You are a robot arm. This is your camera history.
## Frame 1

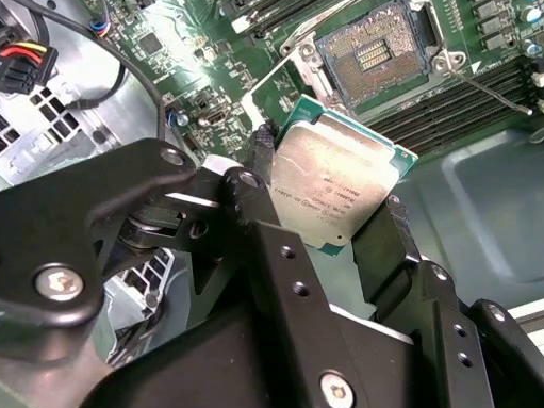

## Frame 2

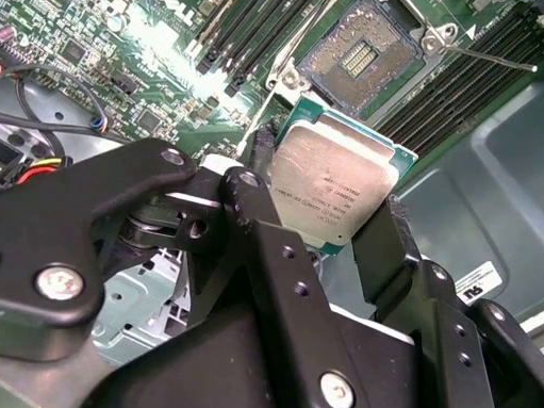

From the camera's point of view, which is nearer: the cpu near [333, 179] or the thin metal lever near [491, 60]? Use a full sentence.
Of the cpu near [333, 179] and the thin metal lever near [491, 60], nearest the camera position is the cpu.
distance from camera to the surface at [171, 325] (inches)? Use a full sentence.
The surface at [171, 325] sits 11.8 in from the camera.
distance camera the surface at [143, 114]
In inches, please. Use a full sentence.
The depth of the surface at [143, 114] is 11.1 in.
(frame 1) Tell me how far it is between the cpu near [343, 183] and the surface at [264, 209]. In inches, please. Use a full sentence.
Measured in 3D, the distance from the cpu near [343, 183] to the surface at [264, 209] is 1.9 in.
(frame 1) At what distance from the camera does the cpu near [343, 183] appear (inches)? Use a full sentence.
From the lens, the cpu near [343, 183] is about 5.7 in away.
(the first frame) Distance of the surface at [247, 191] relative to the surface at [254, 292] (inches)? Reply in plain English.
Straight-line distance, the surface at [254, 292] to the surface at [247, 191]: 1.4 in.
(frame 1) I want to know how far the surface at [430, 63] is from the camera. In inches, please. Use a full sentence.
The depth of the surface at [430, 63] is 10.3 in.
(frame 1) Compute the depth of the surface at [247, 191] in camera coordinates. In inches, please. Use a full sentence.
The camera's distance to the surface at [247, 191] comes out to 4.3 in.
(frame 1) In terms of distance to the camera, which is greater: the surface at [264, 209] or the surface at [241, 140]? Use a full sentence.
Of the surface at [264, 209] and the surface at [241, 140], the more remote from the camera is the surface at [241, 140].
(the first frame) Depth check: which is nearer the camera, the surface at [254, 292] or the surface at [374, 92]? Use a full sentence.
Weighing the surface at [254, 292] against the surface at [374, 92] for camera distance, the nearer is the surface at [254, 292].
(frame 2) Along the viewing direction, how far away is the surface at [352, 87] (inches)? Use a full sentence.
Looking through the camera, the surface at [352, 87] is about 10.3 in away.
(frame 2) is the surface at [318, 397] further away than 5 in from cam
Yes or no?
no
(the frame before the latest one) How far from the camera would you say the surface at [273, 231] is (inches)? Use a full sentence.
The surface at [273, 231] appears at a camera distance of 3.7 in.
